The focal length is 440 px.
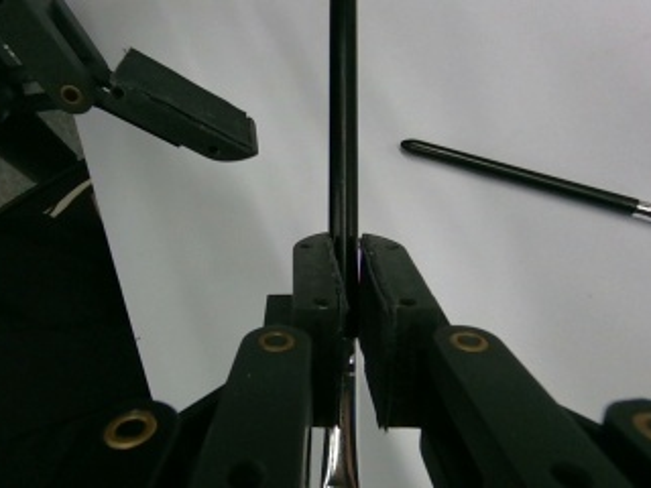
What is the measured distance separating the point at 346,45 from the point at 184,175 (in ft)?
0.534

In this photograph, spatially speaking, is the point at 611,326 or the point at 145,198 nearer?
the point at 611,326

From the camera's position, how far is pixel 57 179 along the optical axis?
1.338 ft

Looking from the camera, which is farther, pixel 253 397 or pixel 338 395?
pixel 338 395

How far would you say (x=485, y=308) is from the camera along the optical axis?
0.634 feet

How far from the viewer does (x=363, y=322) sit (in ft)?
0.302

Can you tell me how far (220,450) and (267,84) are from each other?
8.68 inches

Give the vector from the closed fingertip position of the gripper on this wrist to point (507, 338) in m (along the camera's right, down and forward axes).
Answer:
(0.072, 0.033, 0.076)

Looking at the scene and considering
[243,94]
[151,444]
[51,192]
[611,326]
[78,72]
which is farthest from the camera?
[51,192]

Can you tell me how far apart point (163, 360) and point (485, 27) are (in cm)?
23.1

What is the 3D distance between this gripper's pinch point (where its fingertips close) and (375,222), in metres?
0.101

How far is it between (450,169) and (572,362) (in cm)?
9.7

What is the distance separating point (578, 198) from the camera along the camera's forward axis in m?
0.196

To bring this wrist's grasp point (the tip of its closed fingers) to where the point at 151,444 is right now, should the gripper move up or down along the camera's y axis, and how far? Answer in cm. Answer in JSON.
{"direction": "down", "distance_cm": 1.7}

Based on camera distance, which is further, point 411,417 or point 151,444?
point 411,417

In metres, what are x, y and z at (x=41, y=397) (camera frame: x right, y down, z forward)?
(-0.147, 0.080, 0.222)

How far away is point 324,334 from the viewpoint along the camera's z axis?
0.076 metres

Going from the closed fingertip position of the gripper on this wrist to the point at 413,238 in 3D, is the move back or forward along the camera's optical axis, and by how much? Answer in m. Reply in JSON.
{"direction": "forward", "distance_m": 0.093}

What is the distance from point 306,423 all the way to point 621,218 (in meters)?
0.193

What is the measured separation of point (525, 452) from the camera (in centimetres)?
4.9

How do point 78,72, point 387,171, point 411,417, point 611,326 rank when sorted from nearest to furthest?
point 411,417, point 78,72, point 611,326, point 387,171

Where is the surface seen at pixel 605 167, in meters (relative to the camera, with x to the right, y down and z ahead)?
(0.124, -0.034, 0.200)

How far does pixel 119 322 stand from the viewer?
252 millimetres

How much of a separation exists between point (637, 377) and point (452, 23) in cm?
18.4

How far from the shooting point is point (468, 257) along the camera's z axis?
0.200 meters

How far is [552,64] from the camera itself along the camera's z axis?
0.216 metres

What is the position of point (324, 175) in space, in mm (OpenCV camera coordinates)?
(-1, -34, 220)
